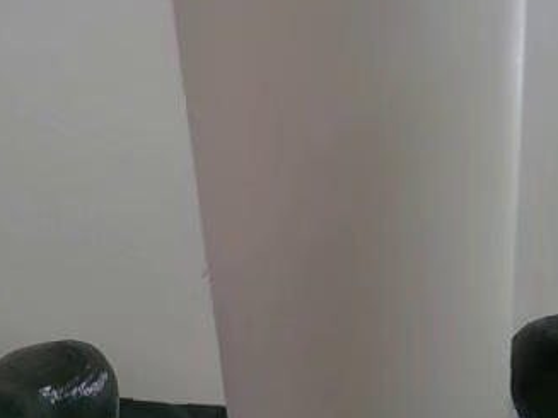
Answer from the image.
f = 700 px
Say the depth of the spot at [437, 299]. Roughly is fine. Approximately 7 cm.
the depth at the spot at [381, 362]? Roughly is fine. Maybe 7 cm.
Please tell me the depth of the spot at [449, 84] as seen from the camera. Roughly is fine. Roughly 7 cm.
